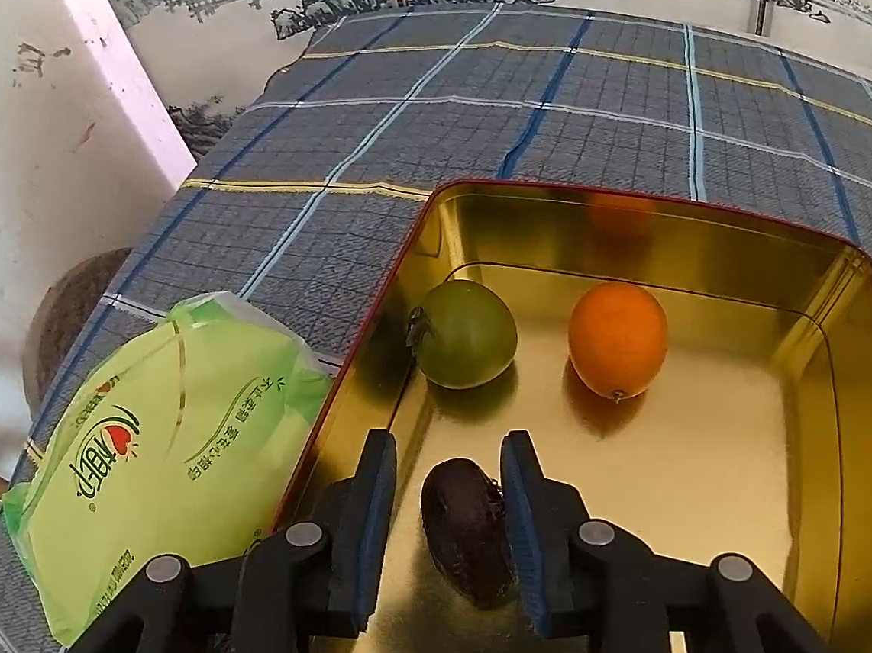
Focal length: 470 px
<question>If the arm must stay on the far side of the small orange fruit at column 620, row 327 from the round green fruit at column 463, row 331, which side of the small orange fruit at column 620, row 327 should it be on, right or left?</question>
<answer>right</answer>
<question>Suppose a toss meant for the round green fruit at column 463, row 331 hit the small orange fruit at column 620, row 327 instead. Did it go wide to the left or right of the target, as seen by the camera?</question>
<answer>right</answer>
<question>If objects were handed over in order from the top of the image to the bottom, which of the green plastic packet at column 174, row 451 or the small orange fruit at column 620, row 327 would be handed over last?</question>
<answer>the green plastic packet</answer>
<question>Suppose the photo is turned upside down. Does the small orange fruit at column 620, row 327 end up nearer the top than the green plastic packet at column 174, row 451?</question>
<answer>no</answer>
